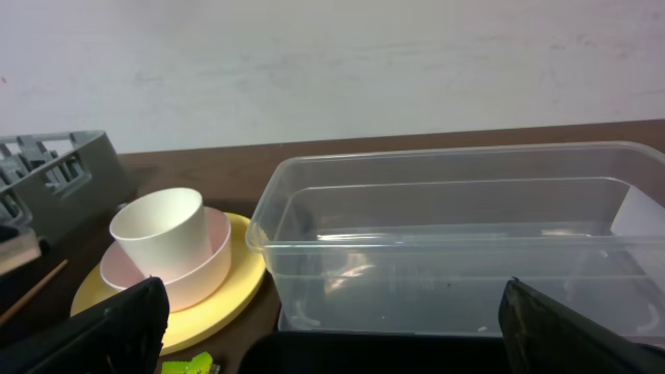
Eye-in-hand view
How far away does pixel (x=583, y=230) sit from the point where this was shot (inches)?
13.3 inches
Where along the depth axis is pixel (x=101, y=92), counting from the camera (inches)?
24.3 inches
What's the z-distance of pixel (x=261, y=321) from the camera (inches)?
11.4 inches
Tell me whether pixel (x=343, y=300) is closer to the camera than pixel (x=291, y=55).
yes
